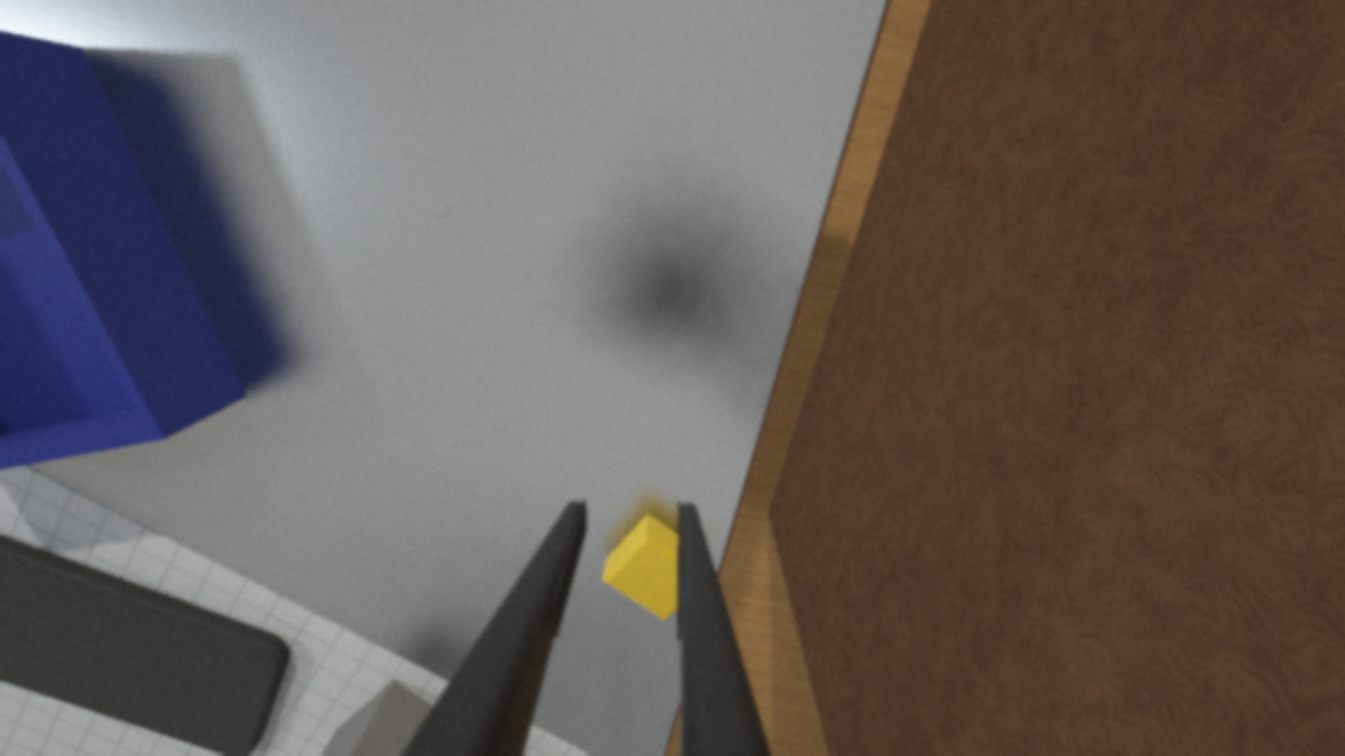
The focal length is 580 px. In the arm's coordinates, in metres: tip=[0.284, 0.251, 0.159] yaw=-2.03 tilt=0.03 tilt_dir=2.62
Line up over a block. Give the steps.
Block: pixel (646, 568)
Spot straight below the gripper: (650, 391)
Gap right in the picture ≈ -0.001 m
Gap up in the picture ≈ -0.065 m
Picture right, in the arm's axes = (cos(yaw), sin(yaw)) = (cos(-2.03), sin(-2.03)) = (-0.443, -0.896)
Picture up, in the arm's axes = (-sin(yaw), cos(yaw)) = (0.896, -0.443)
Move = gap right × picture right + gap up × picture up = -0.001 × (-0.443, -0.896) + (-0.065) × (0.896, -0.443) = (-0.058, 0.030) m
New position = tip + move = (0.284, 0.251) + (-0.058, 0.030) = (0.226, 0.281) m
Length of the move = √((-0.058)² + 0.030²) = 0.065 m
Lined up before the move (within 0.02 m)? 0.065 ≥ 0.02, so no
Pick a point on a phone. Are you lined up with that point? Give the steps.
Phone: pixel (135, 652)
Spot straight below the gripper: (650, 391)
Gap right in the picture ≈ -0.218 m
Gap up in the picture ≈ -0.119 m
Picture right, in the arm's axes = (cos(yaw), sin(yaw)) = (cos(-2.03), sin(-2.03)) = (-0.443, -0.896)
Picture up, in the arm's axes = (-sin(yaw), cos(yaw)) = (0.896, -0.443)
Move = gap right × picture right + gap up × picture up = -0.218 × (-0.443, -0.896) + (-0.119) × (0.896, -0.443) = (-0.010, 0.248) m
New position = tip + move = (0.284, 0.251) + (-0.010, 0.248) = (0.274, 0.499) m
Length of the move = √((-0.010)² + 0.248²) = 0.248 m
Lined up (within 0.02 m)? 0.248 ≥ 0.02, so no
